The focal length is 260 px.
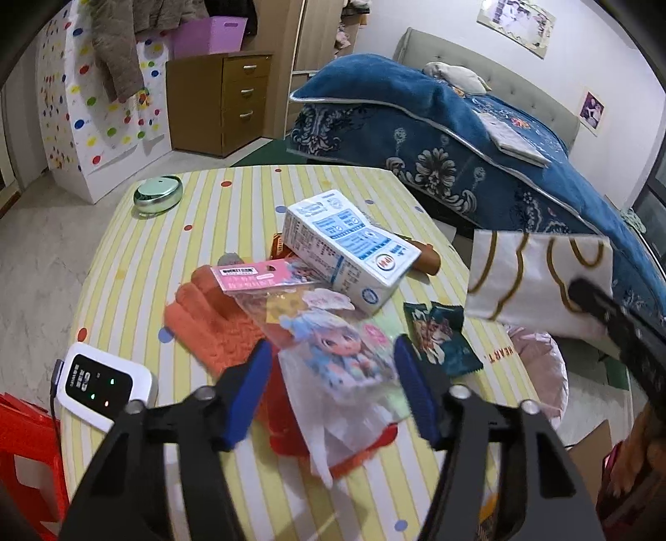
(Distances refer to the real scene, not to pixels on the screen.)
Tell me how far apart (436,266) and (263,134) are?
1.559m

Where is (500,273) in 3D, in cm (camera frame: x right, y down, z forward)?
(11.7, -0.6, 15.0)

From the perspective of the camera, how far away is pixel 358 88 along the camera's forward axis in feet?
1.224

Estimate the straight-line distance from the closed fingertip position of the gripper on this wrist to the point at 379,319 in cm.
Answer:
9.5

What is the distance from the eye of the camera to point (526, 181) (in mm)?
386

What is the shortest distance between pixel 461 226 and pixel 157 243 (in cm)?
61.7

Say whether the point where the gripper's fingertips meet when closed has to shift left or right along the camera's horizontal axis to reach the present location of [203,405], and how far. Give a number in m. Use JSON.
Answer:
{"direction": "left", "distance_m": 0.040}

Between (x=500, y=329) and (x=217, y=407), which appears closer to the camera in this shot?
(x=217, y=407)

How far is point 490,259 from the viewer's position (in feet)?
0.514

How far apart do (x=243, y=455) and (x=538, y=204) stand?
25.66 inches

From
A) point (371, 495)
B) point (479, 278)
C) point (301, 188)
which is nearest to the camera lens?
point (371, 495)

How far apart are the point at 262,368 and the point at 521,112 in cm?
253.7

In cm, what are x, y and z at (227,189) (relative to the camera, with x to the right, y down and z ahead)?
(-13.7, -12.1, 30.2)

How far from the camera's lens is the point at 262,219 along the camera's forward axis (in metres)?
0.272

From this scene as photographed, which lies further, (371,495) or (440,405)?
(371,495)

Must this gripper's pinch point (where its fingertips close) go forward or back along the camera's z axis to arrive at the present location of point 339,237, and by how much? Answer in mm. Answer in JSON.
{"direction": "forward", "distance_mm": 63}

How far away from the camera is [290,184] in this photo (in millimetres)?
329

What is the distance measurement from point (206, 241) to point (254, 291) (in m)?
0.106

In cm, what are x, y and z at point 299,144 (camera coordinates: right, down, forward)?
(-7.5, -31.4, 52.5)

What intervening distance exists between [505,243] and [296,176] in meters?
0.290

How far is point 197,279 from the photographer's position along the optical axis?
19.5 centimetres

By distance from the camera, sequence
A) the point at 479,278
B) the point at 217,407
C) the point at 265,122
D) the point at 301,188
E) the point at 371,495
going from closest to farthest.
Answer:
the point at 217,407
the point at 371,495
the point at 479,278
the point at 301,188
the point at 265,122

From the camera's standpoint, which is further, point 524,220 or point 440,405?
point 524,220

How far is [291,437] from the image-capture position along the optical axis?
120 mm

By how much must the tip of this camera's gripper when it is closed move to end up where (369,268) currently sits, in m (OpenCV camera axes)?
(0.027, -0.044, 0.052)

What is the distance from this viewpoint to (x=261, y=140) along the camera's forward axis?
1.371m

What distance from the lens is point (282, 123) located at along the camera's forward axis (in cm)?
132.6
